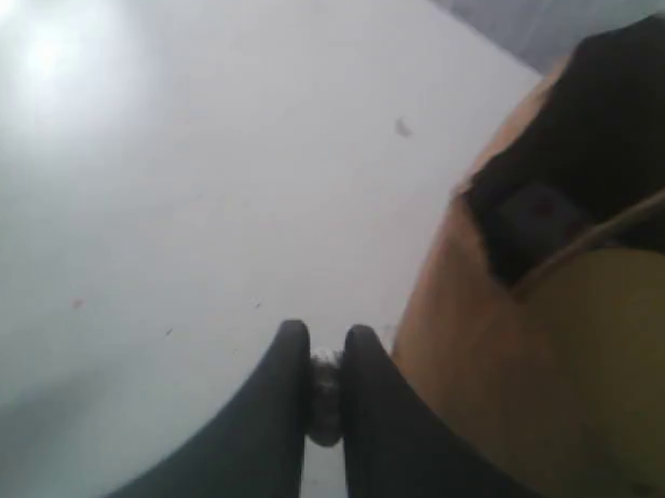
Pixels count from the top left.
> what depth is the surface at (161, 381) at
A. 39.9 inches B. 17.7 inches C. 26.6 inches
B
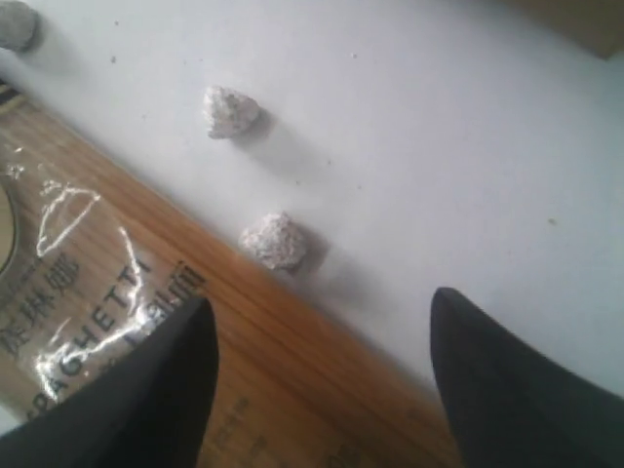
> what depth is the surface at (216, 94) at
A. 3.6 inches B. 11.8 inches C. 6.5 inches
C
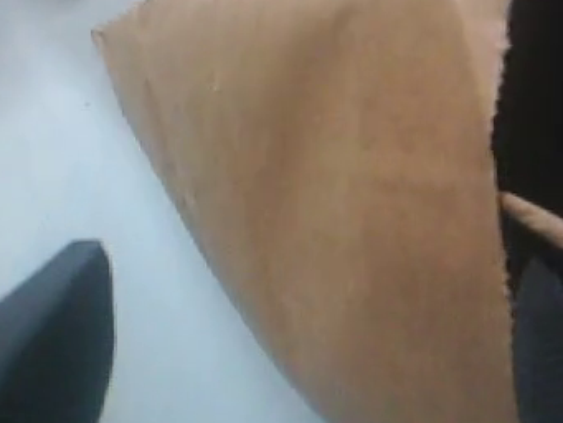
> what depth is the surface at (182, 395) at
A. 1.7 inches B. 7.3 inches C. 3.5 inches D. 15.2 inches
D
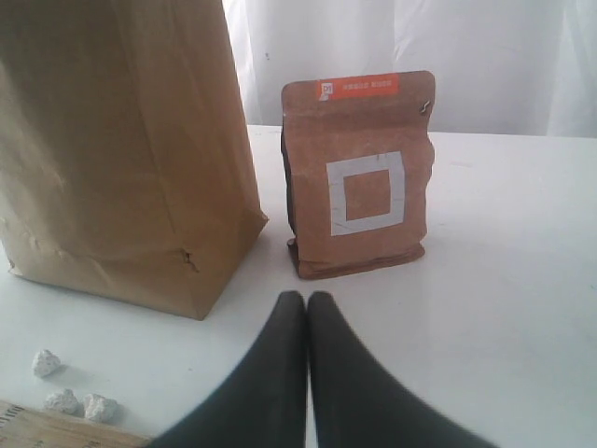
> what depth is the surface at (452, 416) at
A. 3.2 inches B. 11.8 inches C. 5.0 inches D. 7.6 inches
B
